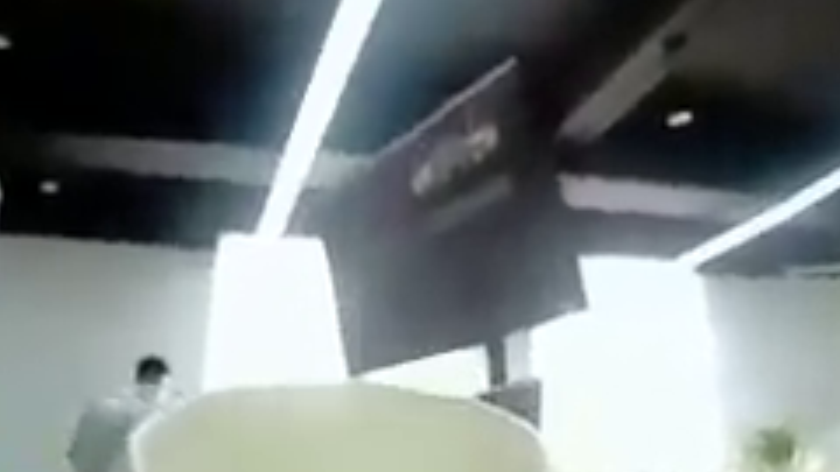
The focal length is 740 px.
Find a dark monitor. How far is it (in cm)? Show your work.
Location: (446, 236)
Endpoints: (417, 126), (471, 343)
Apparent size = √((471 - 417)² + (343 - 126)²) = 224 px
Physical size ≈ 36.6 cm
Distance = focal length × physical size / apparent size = 740 × 36.6 / 224 = 120.9 cm
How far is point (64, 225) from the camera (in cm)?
536.4
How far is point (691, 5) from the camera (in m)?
3.284
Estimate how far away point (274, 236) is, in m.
5.050
